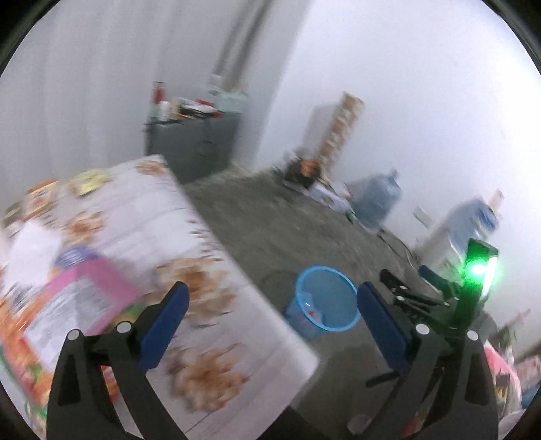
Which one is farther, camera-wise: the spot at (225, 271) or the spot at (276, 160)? The more distant is the spot at (276, 160).
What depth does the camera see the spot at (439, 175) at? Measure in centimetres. Maybe 113.2 cm.
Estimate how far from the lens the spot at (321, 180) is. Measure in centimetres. 148.3 cm from the camera.
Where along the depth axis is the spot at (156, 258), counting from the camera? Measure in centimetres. I'd say 28.1 cm.
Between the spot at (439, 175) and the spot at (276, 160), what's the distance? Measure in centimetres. I get 132.3 cm.
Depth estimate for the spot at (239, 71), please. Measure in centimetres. That's 112.0 cm.
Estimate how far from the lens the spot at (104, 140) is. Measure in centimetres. Somewhere near 69.2 cm.
